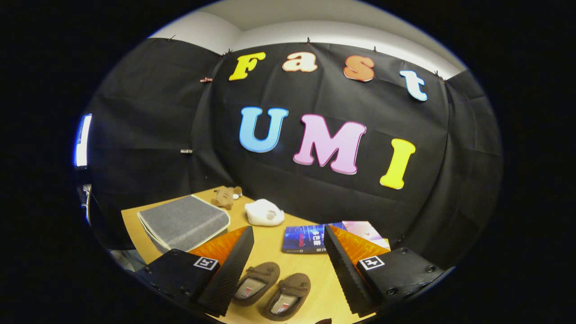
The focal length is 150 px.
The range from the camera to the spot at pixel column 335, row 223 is 58.5 centimetres.
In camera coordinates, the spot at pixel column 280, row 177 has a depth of 85.6 centimetres.
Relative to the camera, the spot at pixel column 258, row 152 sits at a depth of 88.7 centimetres.
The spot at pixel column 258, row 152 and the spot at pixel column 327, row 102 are 52.6 centimetres apart.
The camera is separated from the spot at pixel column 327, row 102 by 71.5 centimetres.
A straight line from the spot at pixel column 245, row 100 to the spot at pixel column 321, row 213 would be 97.2 centimetres long.
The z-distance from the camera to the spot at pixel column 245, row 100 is 87.9 centimetres.
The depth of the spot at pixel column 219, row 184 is 106.2 centimetres.
